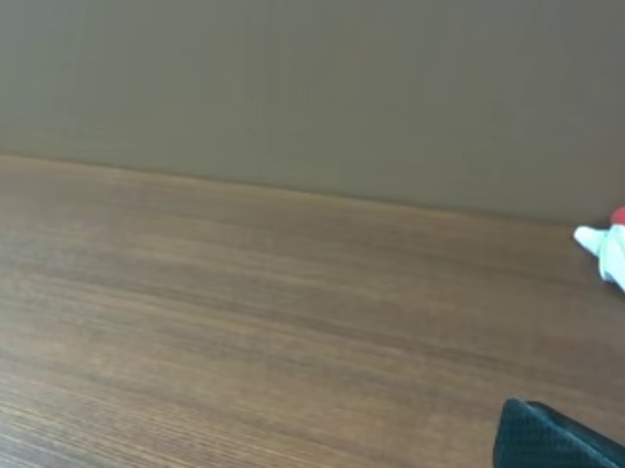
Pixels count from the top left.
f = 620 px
If I drew a straight line from the point at (260, 390) to the point at (553, 360), how long would it be? (in cm) Roughly is fine. Answer in a sentence.
Answer: As the crow flies, the point at (260, 390) to the point at (553, 360) is 19 centimeters.
If I drew a straight line from the point at (387, 293) to the point at (423, 94), how long would it be? (in cm) Roughly is fine. Answer in a sentence.
Answer: As the crow flies, the point at (387, 293) to the point at (423, 94) is 20 centimeters.
If I drew a straight line from the point at (513, 392) to the point at (83, 104), how long would it be? (in cm) Roughly is fine. Answer in a sentence.
Answer: As the crow flies, the point at (513, 392) to the point at (83, 104) is 52 centimeters.
From the camera, how far is the point at (513, 392)? (in cm) Roughly is fine. Tell me briefly.
Answer: The scene depth at the point at (513, 392) is 40 centimeters.
How far off is the point at (423, 94) from whoever took this picture? (in cm) Roughly is fine. Answer in a sentence.
Answer: The estimated depth of the point at (423, 94) from the camera is 59 centimeters.
distance from camera to the point at (65, 375)? (in cm) Roughly is fine. Answer in a sentence.
Answer: Judging by eye, the point at (65, 375) is 38 centimeters from the camera.
